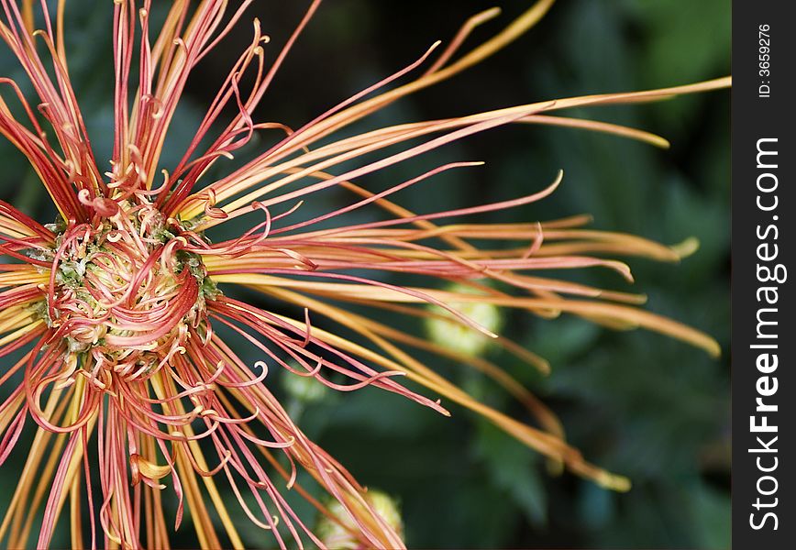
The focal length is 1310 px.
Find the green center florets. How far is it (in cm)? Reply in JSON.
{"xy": [127, 291], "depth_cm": 18.6}
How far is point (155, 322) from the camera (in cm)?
18.7
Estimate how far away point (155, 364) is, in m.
0.196
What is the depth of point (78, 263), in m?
0.190
